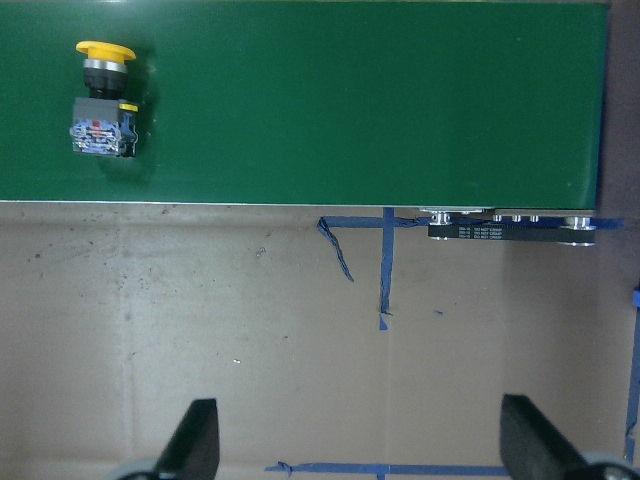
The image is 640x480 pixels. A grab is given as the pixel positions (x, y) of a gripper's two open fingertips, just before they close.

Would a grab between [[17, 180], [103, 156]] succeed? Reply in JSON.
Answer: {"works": false, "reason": "finger_hits_object"}

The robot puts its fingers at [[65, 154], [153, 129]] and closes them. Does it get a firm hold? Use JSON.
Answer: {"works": true}

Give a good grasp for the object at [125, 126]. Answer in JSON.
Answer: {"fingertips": [[99, 161], [113, 40]]}

